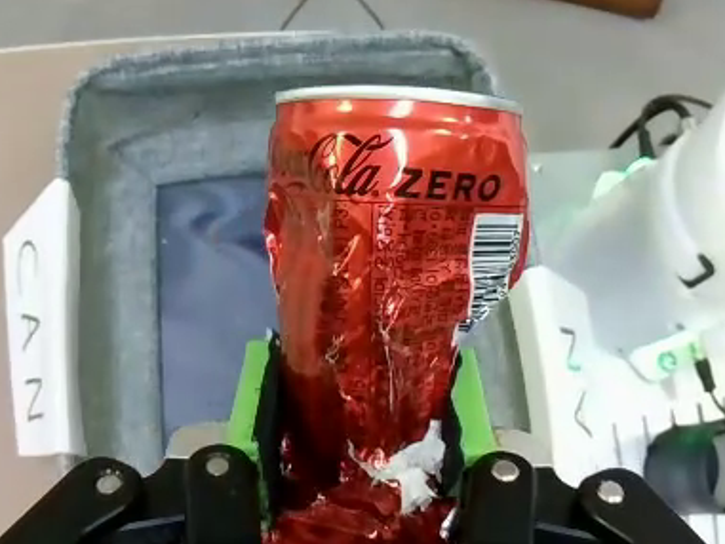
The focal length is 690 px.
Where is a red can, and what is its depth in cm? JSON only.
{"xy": [396, 183], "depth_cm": 11.5}
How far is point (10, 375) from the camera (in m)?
0.39
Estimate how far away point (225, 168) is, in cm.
41.5
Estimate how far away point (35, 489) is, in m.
0.36
